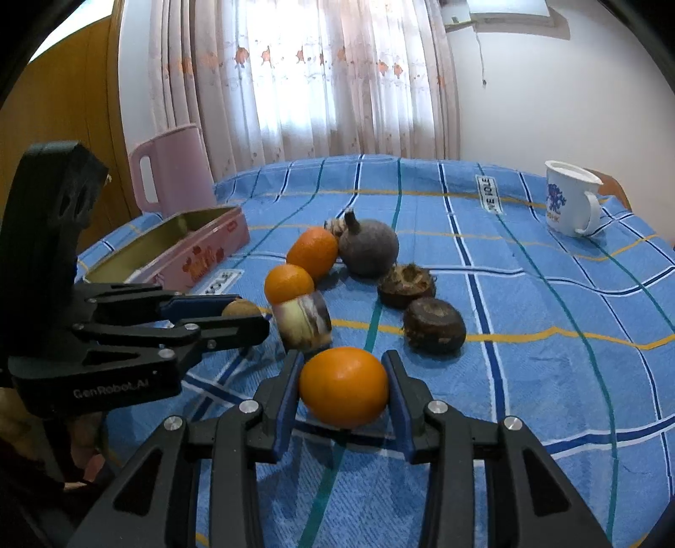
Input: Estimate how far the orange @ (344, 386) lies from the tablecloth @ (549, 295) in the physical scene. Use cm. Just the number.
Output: 18
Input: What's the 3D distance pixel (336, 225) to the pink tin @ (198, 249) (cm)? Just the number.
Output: 15
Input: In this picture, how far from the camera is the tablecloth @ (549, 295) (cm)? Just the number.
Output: 16
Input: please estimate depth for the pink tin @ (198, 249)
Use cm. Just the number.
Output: 24
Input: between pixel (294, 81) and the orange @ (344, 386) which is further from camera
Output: pixel (294, 81)
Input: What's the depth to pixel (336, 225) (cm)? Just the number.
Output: 24
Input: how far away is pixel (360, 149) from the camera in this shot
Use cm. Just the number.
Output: 139
